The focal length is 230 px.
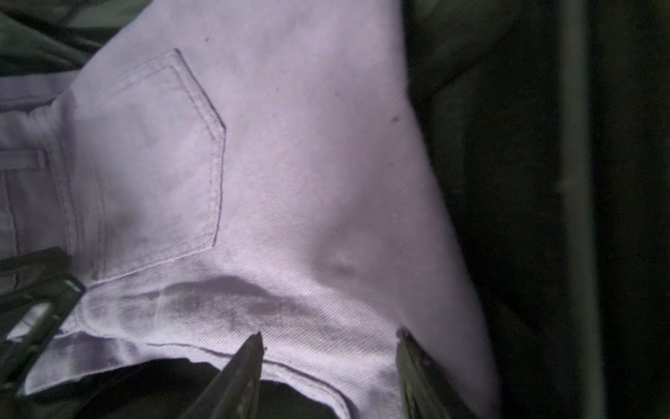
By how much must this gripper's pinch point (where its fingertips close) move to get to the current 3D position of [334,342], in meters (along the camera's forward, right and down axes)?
(0.007, 0.005, 0.002)

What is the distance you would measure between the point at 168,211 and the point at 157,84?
0.238 feet

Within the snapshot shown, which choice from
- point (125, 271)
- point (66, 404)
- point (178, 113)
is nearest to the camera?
point (178, 113)

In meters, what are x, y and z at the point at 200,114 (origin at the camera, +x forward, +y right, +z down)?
(0.132, -0.071, -0.051)

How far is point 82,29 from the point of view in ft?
0.57

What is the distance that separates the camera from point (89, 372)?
17.2 centimetres

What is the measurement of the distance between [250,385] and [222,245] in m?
0.07

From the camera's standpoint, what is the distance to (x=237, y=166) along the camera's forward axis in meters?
0.12

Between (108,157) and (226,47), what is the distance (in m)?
0.12

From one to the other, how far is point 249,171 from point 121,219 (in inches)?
4.40

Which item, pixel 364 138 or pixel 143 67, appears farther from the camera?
pixel 143 67

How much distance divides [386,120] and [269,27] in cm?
6.9

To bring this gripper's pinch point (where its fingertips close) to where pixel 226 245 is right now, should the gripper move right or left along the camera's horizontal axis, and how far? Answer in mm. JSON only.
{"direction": "left", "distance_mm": 54}

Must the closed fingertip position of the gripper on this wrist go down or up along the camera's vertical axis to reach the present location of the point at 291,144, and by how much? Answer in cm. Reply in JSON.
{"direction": "up", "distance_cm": 8.0}

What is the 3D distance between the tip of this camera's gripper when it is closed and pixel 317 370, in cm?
2.2

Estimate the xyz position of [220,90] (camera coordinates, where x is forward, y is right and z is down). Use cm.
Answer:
(12.6, -5.7, -6.1)

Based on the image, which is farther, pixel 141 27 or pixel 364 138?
pixel 141 27

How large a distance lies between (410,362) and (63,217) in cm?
25.3

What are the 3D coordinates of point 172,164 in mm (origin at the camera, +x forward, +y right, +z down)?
(143, -93, -27)

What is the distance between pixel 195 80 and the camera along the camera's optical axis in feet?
0.43

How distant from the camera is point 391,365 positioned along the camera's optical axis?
9.4 centimetres

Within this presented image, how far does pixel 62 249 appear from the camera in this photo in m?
0.18

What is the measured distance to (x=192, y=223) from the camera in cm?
14.0

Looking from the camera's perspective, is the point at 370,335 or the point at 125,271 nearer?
the point at 370,335

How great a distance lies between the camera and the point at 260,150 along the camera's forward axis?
11.7cm

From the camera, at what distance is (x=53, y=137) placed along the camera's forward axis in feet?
0.59

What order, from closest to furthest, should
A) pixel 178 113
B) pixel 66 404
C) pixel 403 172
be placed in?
pixel 403 172 → pixel 178 113 → pixel 66 404
